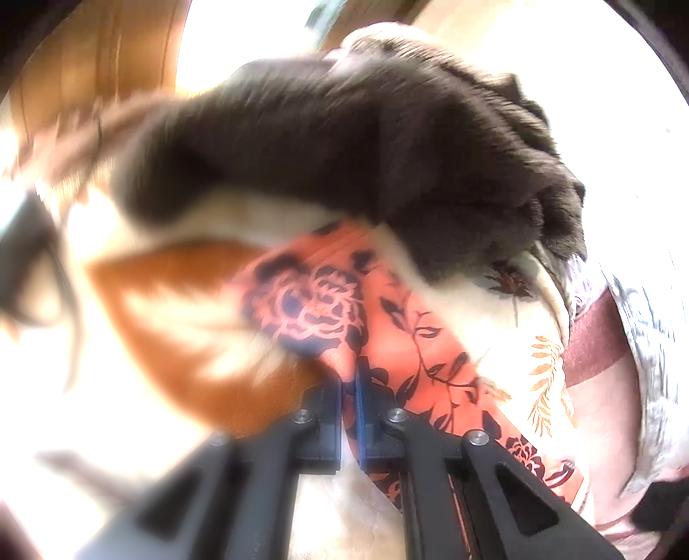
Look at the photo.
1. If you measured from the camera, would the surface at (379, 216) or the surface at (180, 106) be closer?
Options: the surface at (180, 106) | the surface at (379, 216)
the surface at (180, 106)
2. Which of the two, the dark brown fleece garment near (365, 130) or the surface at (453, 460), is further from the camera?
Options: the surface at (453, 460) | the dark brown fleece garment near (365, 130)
the dark brown fleece garment near (365, 130)
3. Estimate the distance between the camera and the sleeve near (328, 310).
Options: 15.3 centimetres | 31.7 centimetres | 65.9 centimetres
15.3 centimetres
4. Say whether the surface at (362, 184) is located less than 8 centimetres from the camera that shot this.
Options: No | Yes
No
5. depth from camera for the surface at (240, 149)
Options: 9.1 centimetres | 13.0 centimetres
13.0 centimetres
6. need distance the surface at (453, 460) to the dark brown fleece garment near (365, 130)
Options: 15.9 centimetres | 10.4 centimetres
15.9 centimetres
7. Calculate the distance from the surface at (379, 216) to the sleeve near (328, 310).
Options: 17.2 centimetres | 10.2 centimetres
10.2 centimetres
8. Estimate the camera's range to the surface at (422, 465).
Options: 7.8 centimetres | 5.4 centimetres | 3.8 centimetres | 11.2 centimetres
5.4 centimetres
